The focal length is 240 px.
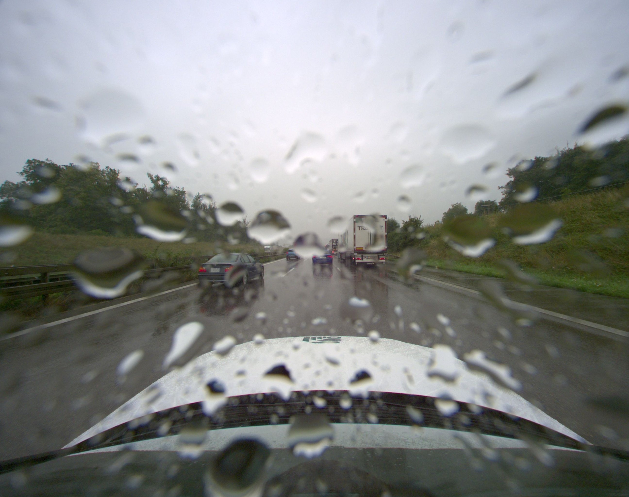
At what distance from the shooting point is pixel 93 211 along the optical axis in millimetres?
51359

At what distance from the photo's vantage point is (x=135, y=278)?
8.87 m

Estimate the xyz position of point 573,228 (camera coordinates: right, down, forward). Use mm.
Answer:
(14961, -1054, 13820)

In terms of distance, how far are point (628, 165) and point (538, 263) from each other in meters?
87.3

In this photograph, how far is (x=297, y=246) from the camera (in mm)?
76105

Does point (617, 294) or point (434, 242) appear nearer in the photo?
point (617, 294)

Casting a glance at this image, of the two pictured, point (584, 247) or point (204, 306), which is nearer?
point (204, 306)

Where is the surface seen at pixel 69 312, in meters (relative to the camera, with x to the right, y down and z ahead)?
(-6.43, 1.66, 6.05)

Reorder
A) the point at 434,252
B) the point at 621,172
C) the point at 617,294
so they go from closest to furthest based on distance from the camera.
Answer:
the point at 617,294, the point at 434,252, the point at 621,172

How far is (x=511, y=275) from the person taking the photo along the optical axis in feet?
36.4

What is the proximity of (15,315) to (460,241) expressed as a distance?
90.6 feet

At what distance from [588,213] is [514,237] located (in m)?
4.04

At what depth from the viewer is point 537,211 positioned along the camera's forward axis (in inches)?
763

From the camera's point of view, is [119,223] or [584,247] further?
[119,223]

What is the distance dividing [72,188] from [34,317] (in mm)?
69133

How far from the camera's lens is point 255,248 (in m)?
27.7

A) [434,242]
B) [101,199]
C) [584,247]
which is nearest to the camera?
[584,247]

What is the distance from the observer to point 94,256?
111 feet

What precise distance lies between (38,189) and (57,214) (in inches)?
566

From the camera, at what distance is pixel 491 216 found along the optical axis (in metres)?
24.0

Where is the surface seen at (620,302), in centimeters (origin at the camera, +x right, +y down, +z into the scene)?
(911, 164, 711)

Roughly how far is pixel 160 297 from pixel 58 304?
2.26m

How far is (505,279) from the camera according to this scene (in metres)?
11.5
